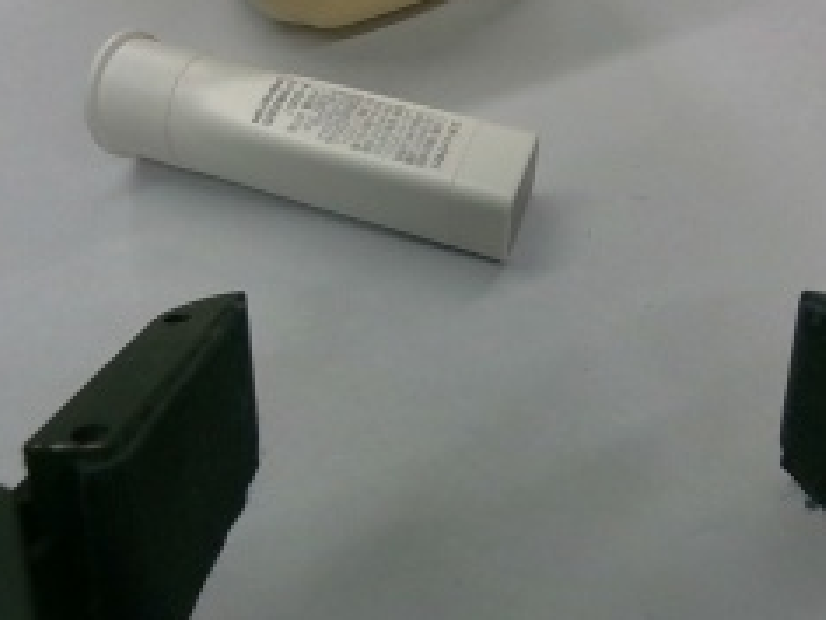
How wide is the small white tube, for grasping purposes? 2.4 cm
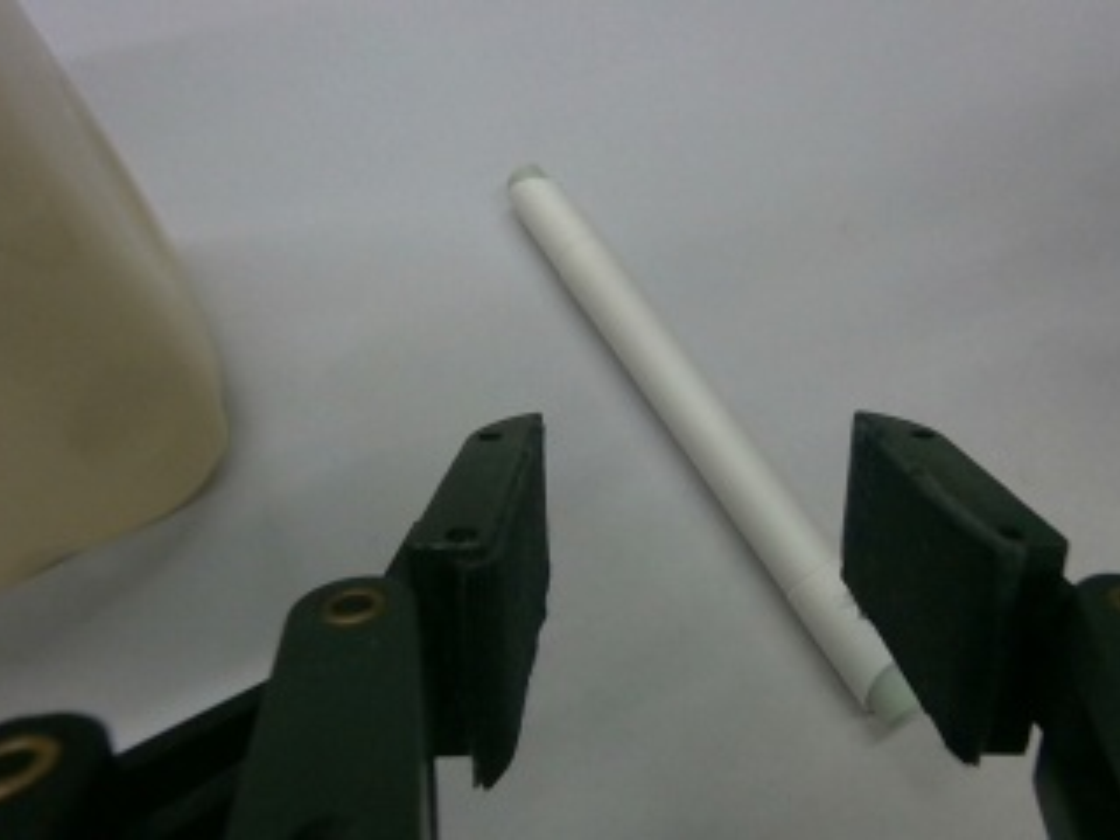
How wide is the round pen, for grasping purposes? 1.2 cm
